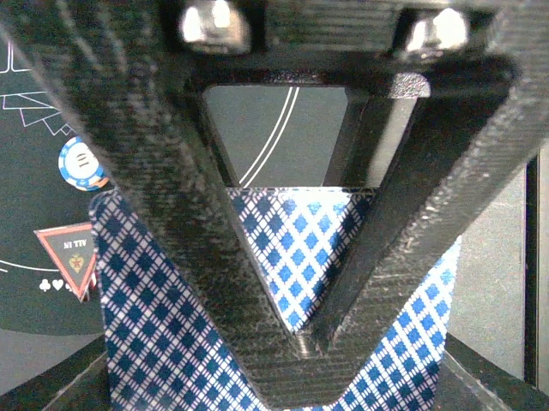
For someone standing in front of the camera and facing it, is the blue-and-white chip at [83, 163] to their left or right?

right

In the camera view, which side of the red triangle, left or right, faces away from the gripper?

left

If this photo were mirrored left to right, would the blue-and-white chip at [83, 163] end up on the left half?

no

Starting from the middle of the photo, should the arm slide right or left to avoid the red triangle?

right

